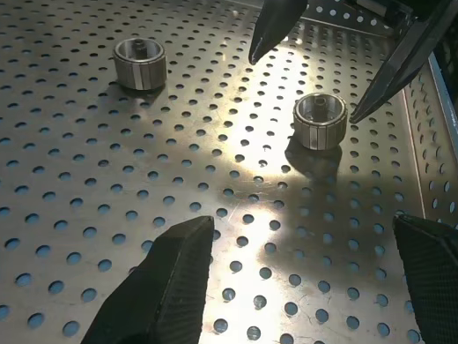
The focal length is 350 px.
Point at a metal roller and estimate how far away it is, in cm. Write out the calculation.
Pixel: (140, 62)
Opposite edges: (137, 37), (142, 89)
Size in pixels = √((142 - 137)² + (89 - 37)²) = 52 px
Actual size ≈ 3.6 cm
Depth = focal length · actual size / size in pixels = 350 · 3.6 / 52 = 24.2 cm
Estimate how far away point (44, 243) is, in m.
0.16
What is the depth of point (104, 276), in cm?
15.7
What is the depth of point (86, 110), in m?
0.23
